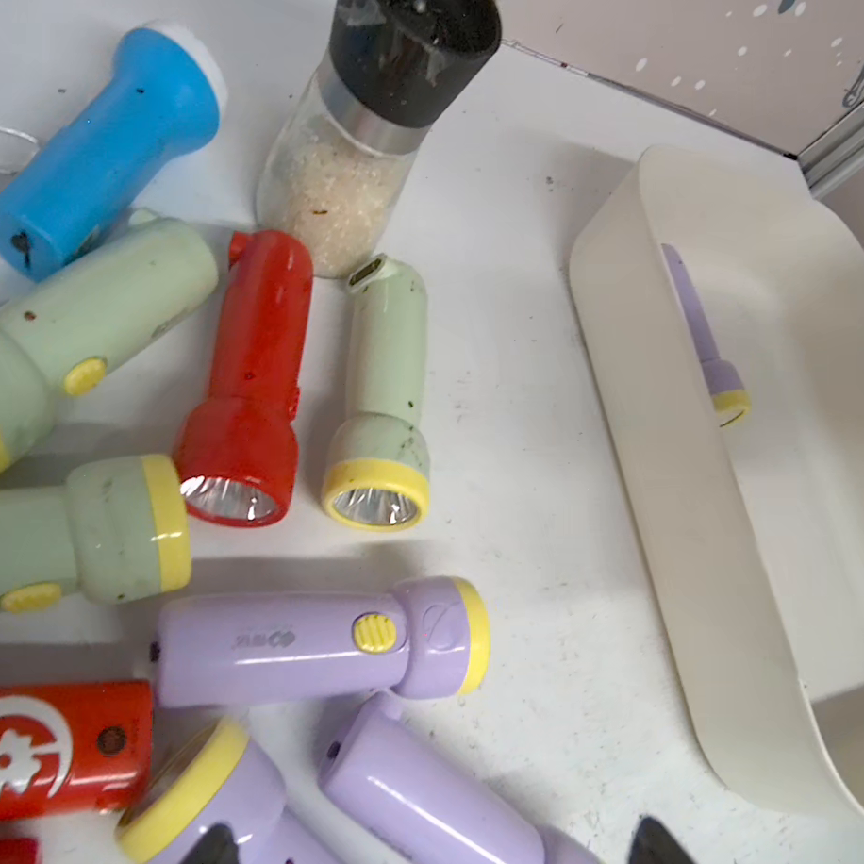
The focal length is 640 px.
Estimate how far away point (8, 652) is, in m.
0.210
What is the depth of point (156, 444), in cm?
25.5
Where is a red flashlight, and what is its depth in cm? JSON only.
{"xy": [237, 440], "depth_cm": 22.8}
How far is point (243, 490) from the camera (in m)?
0.230
